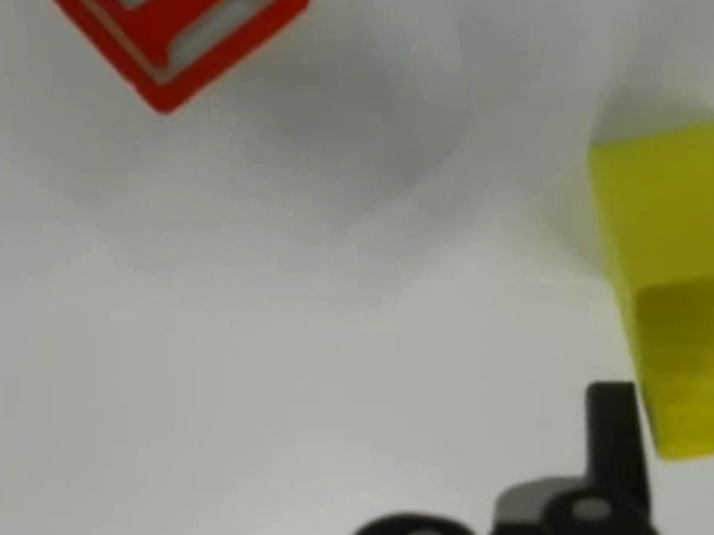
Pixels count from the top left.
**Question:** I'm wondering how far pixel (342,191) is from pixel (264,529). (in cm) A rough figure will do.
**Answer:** 8 cm

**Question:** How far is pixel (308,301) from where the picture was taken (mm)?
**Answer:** 209 mm

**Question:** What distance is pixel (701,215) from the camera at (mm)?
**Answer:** 154 mm

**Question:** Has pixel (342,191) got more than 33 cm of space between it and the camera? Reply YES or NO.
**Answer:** NO

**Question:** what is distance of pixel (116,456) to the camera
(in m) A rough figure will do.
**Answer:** 0.23 m

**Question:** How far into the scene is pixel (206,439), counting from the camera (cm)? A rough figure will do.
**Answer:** 22 cm

